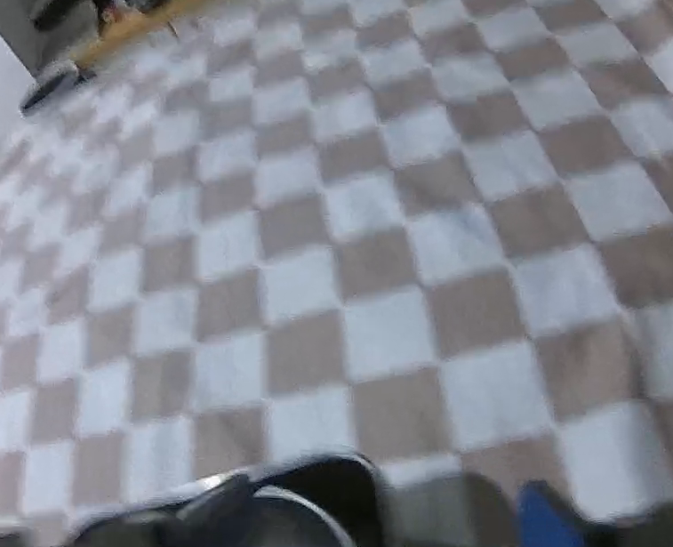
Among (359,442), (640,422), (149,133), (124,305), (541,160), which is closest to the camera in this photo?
(640,422)

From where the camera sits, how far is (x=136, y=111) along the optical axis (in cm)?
46.3

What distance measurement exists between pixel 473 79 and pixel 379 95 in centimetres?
5.3

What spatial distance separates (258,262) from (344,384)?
0.286 feet

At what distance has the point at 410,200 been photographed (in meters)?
0.301

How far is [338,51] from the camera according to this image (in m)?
0.406

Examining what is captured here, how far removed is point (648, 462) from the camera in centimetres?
18.9

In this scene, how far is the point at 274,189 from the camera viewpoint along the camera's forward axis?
344 mm

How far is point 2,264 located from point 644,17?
43.7 centimetres

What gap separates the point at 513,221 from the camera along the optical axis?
27.2cm

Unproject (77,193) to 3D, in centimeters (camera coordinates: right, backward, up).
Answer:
(-17.9, -43.0, 5.8)

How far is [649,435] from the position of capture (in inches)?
7.66

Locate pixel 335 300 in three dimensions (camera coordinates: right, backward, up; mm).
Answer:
(0, -282, -11)

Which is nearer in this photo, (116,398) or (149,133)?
(116,398)

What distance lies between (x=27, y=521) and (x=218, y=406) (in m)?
0.116

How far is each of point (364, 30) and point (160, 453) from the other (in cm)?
28.9

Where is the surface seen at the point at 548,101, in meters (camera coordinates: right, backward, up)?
(0.104, -0.310, 0.087)

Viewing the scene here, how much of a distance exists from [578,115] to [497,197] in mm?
64

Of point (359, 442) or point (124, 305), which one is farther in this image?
point (124, 305)

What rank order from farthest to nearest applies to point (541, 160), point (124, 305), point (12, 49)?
1. point (12, 49)
2. point (124, 305)
3. point (541, 160)

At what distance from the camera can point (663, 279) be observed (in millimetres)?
229

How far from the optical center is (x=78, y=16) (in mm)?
2101

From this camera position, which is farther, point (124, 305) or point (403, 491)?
point (124, 305)
